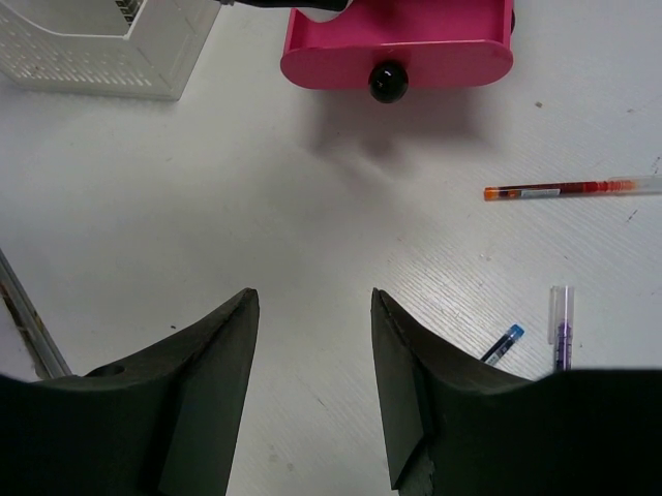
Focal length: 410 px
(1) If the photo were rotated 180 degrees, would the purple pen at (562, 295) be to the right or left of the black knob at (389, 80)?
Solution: Left
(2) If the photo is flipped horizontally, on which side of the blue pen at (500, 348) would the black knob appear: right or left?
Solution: Right
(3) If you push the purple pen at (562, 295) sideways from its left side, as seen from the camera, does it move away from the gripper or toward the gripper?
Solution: Away from the gripper
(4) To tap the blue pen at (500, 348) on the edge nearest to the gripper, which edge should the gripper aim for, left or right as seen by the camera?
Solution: Left
